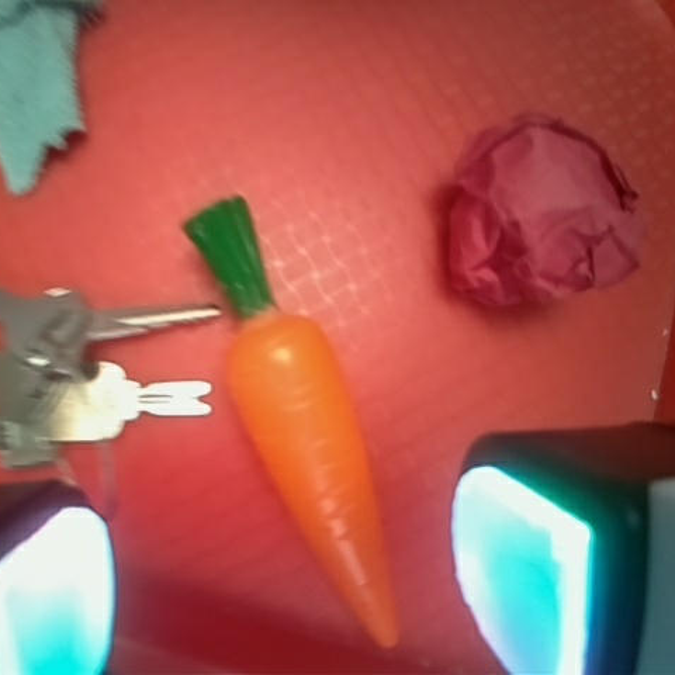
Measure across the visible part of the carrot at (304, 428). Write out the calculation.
Physical size ≈ 12.1 cm
Endpoints: (214, 204), (391, 645)
Size in the image = √((391 - 214)² + (645 - 204)²) = 475 px
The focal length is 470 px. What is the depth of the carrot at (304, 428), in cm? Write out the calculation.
Distance from the camera = focal length · physical size / size in the image = 470 · 12.1 / 475 = 12.0 cm
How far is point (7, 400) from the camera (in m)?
0.129
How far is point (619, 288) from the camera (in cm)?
14.2
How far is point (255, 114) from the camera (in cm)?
14.1
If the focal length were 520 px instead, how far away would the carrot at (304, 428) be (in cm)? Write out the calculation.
Distance from the camera = focal length · physical size / size in the image = 520 · 12.1 / 475 = 13.2 cm
